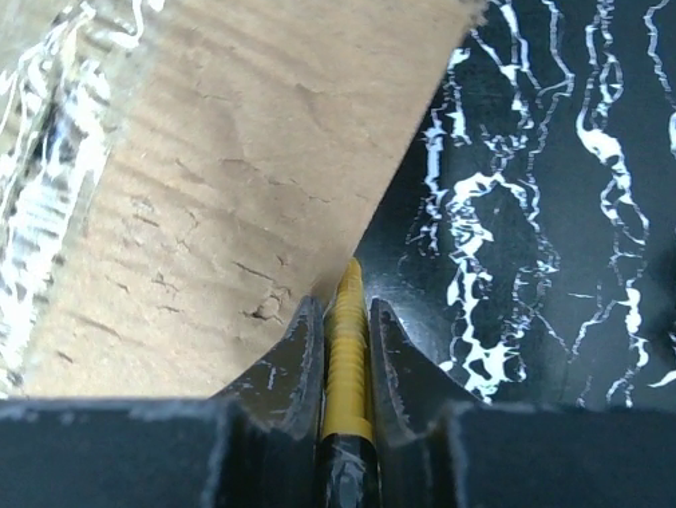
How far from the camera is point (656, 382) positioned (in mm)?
334

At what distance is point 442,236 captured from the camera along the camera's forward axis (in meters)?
0.33

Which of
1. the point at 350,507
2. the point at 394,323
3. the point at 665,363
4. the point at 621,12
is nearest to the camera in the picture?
the point at 350,507

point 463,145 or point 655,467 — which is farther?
point 463,145

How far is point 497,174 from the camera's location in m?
0.32

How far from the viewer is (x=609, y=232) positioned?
0.32 metres

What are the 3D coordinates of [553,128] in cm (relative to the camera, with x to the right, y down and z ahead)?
(13.1, -7.6, 31.1)

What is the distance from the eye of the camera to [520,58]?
12.04 inches

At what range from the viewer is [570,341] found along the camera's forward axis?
13.16 inches

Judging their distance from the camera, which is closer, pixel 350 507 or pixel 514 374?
pixel 350 507

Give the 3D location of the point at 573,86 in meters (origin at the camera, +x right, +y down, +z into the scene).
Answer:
(0.141, -0.100, 0.306)

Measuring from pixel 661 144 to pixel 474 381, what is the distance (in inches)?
7.39

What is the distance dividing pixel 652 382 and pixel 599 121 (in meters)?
0.17

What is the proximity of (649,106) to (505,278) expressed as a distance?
5.26 inches

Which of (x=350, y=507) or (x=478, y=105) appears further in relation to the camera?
(x=478, y=105)

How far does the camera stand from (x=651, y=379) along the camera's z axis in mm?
334

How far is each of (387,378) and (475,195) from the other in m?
0.25

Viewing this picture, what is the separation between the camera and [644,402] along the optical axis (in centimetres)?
33.7

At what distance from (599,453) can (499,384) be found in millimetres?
333

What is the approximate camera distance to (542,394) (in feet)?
1.12

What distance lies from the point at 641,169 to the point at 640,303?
0.09 meters

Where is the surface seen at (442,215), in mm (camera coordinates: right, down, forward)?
(66, -24, 327)

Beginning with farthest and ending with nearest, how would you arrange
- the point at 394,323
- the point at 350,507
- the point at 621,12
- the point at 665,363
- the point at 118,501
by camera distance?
the point at 665,363
the point at 621,12
the point at 394,323
the point at 350,507
the point at 118,501
